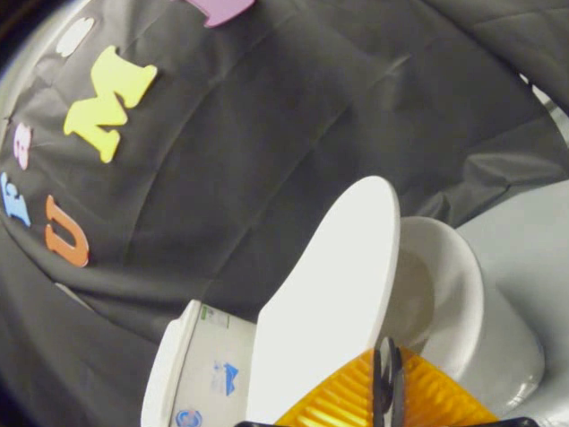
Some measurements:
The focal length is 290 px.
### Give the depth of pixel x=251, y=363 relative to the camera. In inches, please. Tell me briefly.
The camera sees pixel x=251, y=363 at a depth of 20.4 in.

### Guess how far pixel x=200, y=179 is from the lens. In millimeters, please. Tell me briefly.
Pixel x=200, y=179 is at a depth of 981 mm.

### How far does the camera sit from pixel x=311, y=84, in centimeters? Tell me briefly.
Looking through the camera, pixel x=311, y=84 is about 82.4 cm away.

